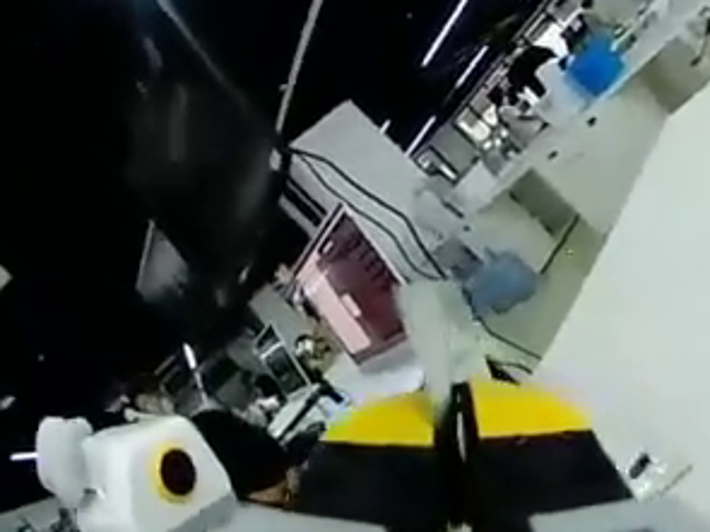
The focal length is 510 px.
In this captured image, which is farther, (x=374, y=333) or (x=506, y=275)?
(x=506, y=275)

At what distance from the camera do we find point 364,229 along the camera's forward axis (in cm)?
70.2

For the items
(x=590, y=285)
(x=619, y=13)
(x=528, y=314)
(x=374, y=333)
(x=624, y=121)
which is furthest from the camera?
(x=619, y=13)

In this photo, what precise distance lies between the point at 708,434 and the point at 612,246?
1.754ft

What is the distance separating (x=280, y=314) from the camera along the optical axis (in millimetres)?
4281

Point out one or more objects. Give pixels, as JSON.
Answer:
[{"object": "sachet", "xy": [441, 338]}]

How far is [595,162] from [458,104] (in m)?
2.46

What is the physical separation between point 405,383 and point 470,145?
448.4 cm

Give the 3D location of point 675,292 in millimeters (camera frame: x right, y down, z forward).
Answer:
(353, 45, 488)

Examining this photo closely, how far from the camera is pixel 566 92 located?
2657 millimetres

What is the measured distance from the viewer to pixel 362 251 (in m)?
0.74

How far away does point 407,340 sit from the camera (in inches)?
30.42

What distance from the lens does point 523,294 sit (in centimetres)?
349.8

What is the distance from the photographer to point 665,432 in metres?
0.35

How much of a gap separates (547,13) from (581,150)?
2.73 metres

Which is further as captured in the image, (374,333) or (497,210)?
(497,210)

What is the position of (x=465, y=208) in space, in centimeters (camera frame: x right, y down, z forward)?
(85.0, -44.1, 381.8)

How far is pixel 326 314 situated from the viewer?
974 mm
